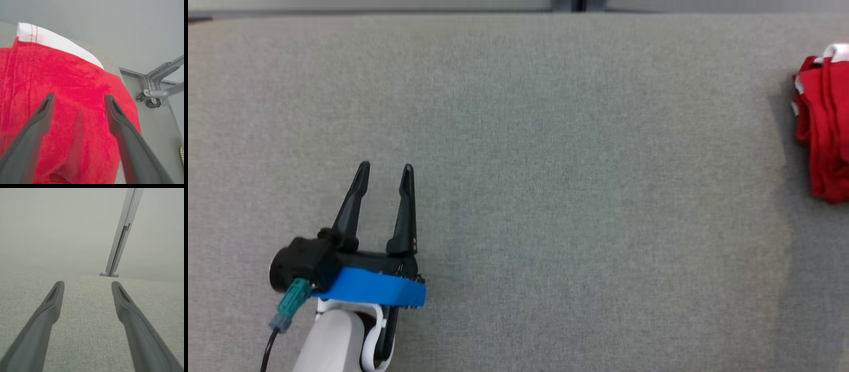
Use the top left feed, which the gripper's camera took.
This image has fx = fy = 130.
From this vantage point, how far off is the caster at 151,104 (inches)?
The camera is 31.3 in from the caster at 151,104.
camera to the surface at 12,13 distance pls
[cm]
It's 41.2 cm away.
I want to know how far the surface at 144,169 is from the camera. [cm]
5.7 cm or so.
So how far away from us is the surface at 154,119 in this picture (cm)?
The depth is 80.2 cm.
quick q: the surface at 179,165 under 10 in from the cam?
No
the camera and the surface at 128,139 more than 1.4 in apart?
Yes
